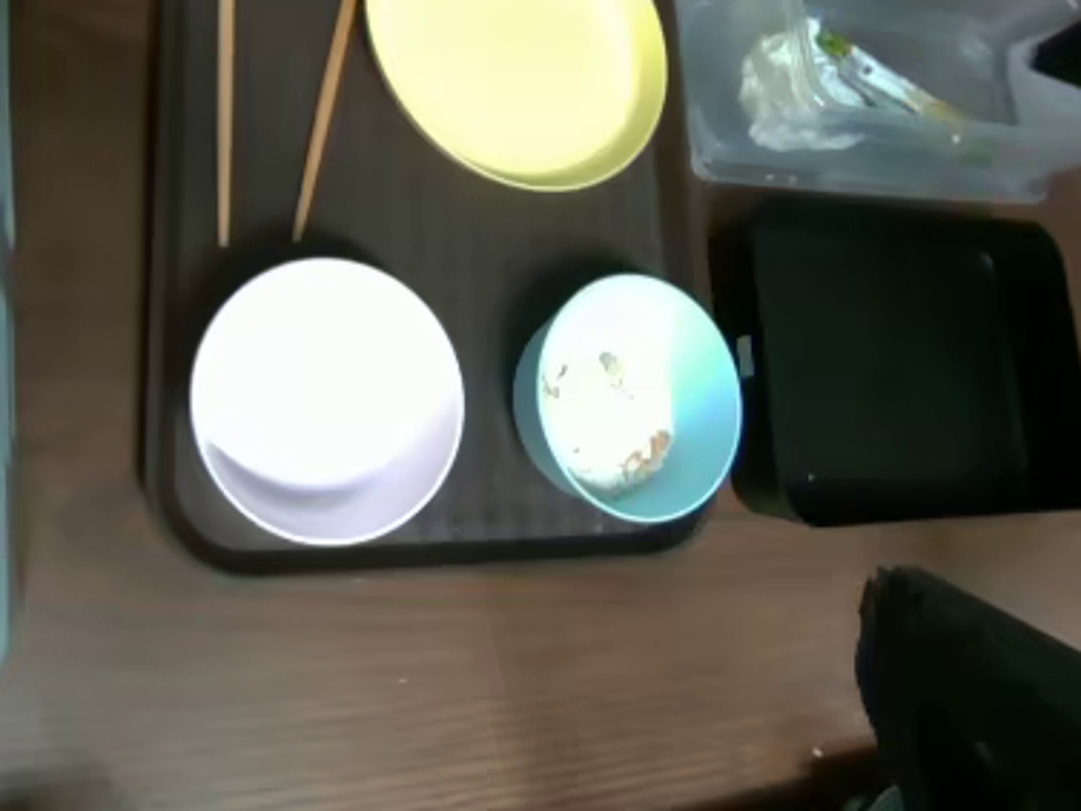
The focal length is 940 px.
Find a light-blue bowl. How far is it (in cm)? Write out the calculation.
Position in the image: (629, 310)
Edge pixels: (551, 320), (719, 488)
Span in the image = sqrt((719 - 551)^2 + (488 - 320)^2) = 238 px
Real span ≈ 11.9 cm
Distance from the camera = focal length * real span / span in the image = 940 * 11.9 / 238 = 47.0 cm
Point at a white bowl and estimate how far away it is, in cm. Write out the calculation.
Position in the image: (328, 391)
Edge pixels: (326, 259), (326, 543)
Span in the image = 543 - 259 = 284 px
Real span ≈ 12.0 cm
Distance from the camera = focal length * real span / span in the image = 940 * 12.0 / 284 = 39.7 cm
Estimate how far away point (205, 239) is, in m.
0.43
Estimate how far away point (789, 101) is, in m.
0.49
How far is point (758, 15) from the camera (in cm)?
50.9
